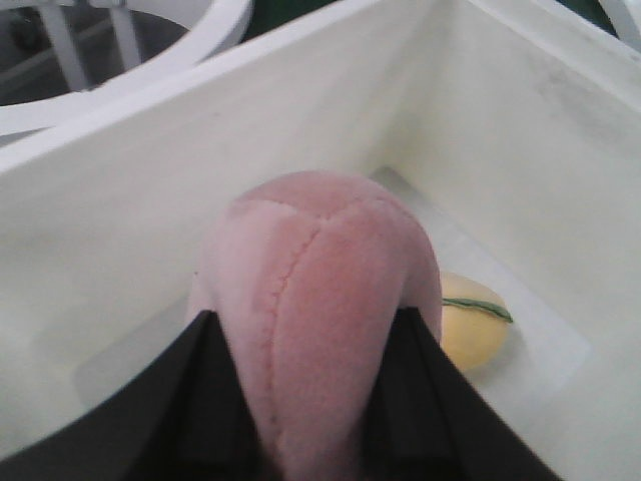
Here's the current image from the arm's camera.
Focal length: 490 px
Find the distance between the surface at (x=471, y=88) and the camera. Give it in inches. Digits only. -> 13.6
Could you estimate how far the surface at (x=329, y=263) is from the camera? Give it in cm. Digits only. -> 9.0
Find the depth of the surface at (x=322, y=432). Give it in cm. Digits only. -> 8.6
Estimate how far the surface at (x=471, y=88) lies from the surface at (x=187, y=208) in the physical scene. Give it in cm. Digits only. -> 21.1
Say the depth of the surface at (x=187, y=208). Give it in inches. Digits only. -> 11.2
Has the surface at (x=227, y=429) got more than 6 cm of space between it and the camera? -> Yes
